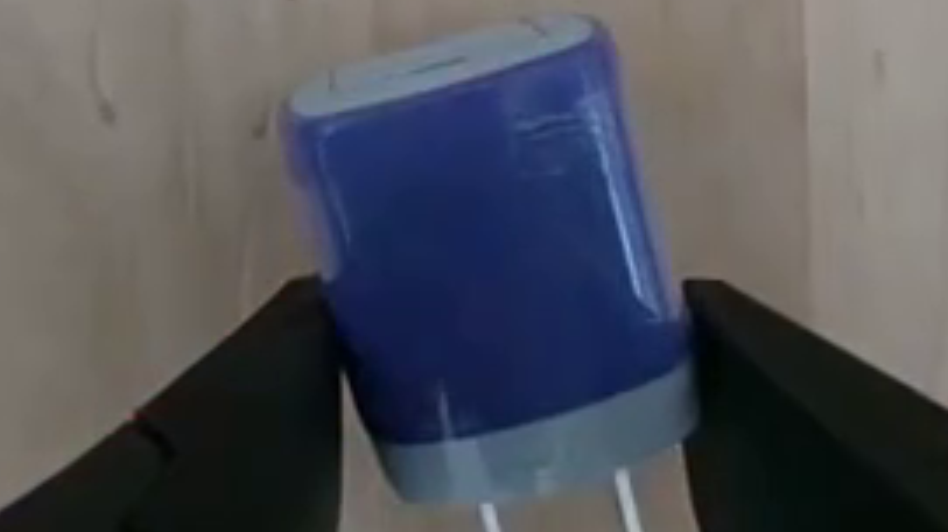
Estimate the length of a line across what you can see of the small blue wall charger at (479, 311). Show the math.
Physical span ≈ 2.6 cm
Edge pixels: (343, 349), (660, 261)
Apparent span = √((660 − 343)² + (349 − 261)²) = 329 px
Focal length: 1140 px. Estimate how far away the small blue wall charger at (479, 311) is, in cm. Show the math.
Depth = focal length × physical span ÷ apparent span = 1140 × 2.6 ÷ 329 = 9.0 cm
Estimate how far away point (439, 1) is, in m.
0.121
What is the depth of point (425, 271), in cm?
8.7
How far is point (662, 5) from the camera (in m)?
0.122
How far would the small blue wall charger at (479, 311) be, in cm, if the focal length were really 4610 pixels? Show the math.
Depth = focal length × physical span ÷ apparent span = 4610 × 2.6 ÷ 329 = 36.4 cm
